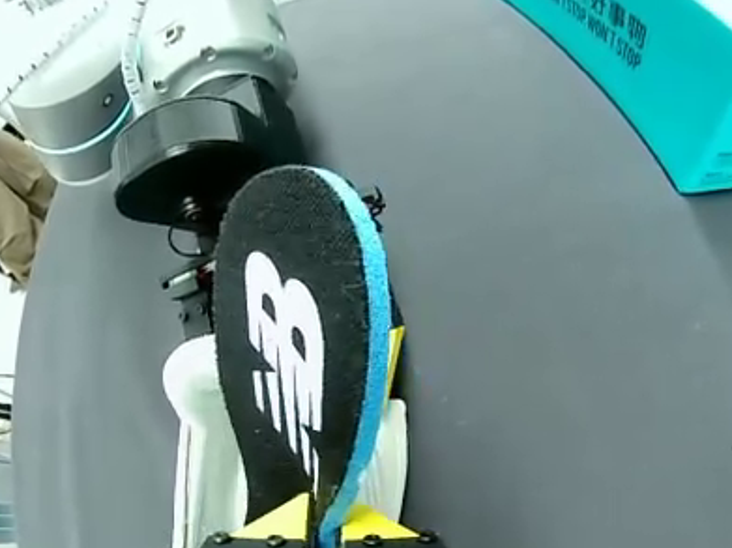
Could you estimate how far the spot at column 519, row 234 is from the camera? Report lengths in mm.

230

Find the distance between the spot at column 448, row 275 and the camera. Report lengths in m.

0.23

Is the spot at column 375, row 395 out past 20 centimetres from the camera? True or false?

False.

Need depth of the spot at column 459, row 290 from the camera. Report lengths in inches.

9

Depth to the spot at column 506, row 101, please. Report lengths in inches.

11

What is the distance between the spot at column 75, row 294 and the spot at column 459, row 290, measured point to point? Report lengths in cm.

36

